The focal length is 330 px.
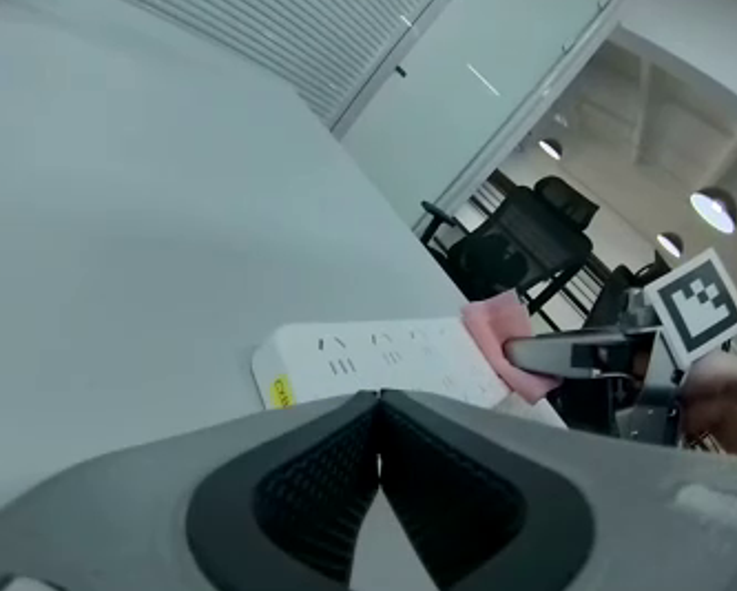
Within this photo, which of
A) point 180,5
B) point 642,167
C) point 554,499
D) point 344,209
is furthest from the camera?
point 642,167

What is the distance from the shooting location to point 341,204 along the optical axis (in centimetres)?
42.0

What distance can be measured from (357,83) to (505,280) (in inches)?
47.14

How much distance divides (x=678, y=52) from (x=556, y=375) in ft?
7.305

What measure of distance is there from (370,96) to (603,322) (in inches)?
49.56

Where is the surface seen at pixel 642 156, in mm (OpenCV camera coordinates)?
(4115, -1917, 3769)

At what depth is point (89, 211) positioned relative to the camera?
0.163 metres

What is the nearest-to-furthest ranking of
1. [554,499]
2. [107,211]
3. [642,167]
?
[554,499]
[107,211]
[642,167]

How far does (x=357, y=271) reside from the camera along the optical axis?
1.062ft

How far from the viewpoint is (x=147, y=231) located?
18.6 centimetres

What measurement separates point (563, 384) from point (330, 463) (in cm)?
26.5

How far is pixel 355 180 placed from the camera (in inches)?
21.02

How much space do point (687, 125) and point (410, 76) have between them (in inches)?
171.00

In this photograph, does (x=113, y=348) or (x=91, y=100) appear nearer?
(x=113, y=348)

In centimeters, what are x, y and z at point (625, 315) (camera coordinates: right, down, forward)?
(22.8, 2.7, 25.6)

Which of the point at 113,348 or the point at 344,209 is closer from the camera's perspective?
the point at 113,348

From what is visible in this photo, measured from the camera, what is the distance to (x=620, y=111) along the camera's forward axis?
3518 millimetres

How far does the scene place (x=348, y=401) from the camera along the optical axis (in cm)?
10.4

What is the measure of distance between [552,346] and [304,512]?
24.5 centimetres

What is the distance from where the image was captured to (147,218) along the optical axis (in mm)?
192

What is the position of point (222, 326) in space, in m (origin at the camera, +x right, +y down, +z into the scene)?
(-0.081, 0.019, 0.182)

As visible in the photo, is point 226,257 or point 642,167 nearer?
point 226,257

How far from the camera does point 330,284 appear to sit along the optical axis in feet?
0.923
